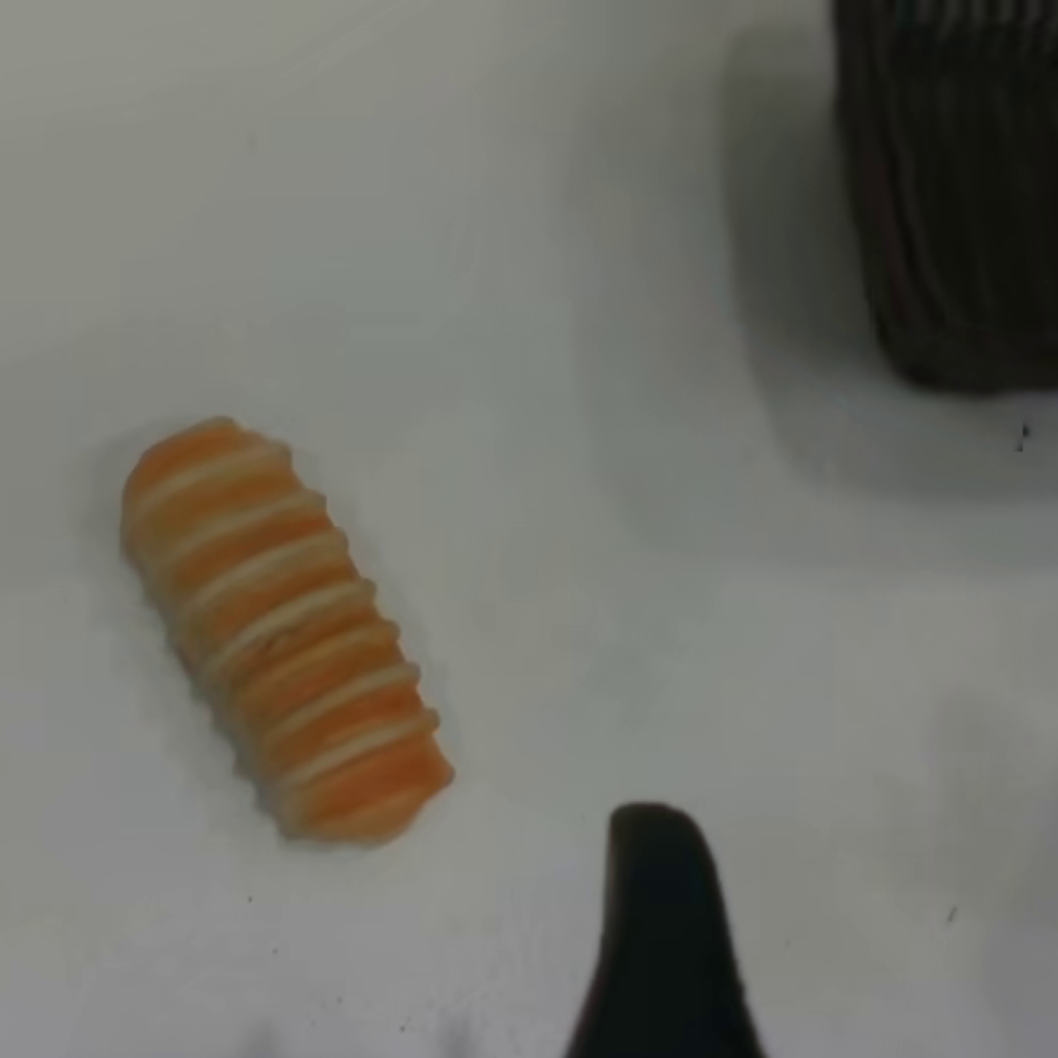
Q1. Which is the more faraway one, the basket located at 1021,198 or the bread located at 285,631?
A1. The basket.

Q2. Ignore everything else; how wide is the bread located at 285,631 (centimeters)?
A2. About 6.5cm.

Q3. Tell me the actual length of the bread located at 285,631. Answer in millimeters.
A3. About 147mm.

